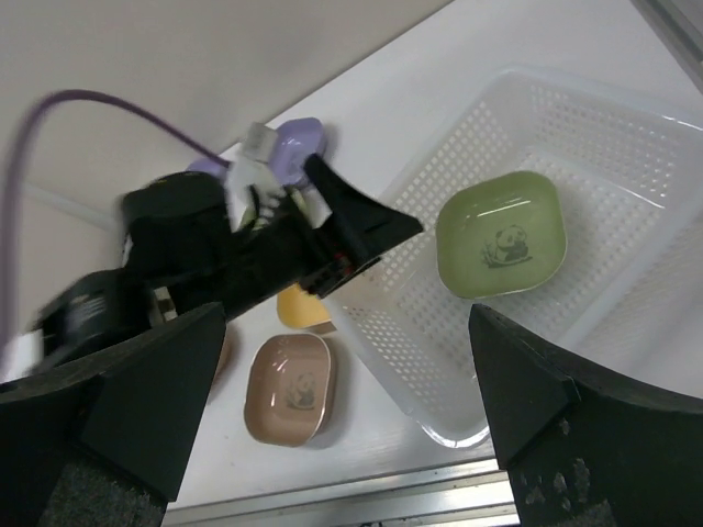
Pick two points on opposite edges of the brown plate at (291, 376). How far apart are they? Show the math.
Real size: about 14.6 cm
Opposite edges: (281, 445), (299, 333)
Apparent size = sqrt((299 - 281)^2 + (445 - 333)^2) = 113 px
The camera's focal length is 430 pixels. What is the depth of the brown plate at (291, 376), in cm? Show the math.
Depth = focal length * real size / apparent size = 430 * 14.6 / 113 = 55.6 cm
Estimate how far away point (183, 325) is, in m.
0.119
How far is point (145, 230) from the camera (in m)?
0.263
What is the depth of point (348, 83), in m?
0.801
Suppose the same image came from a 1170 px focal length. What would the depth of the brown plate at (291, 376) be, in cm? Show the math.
Depth = focal length * real size / apparent size = 1170 * 14.6 / 113 = 151.2 cm
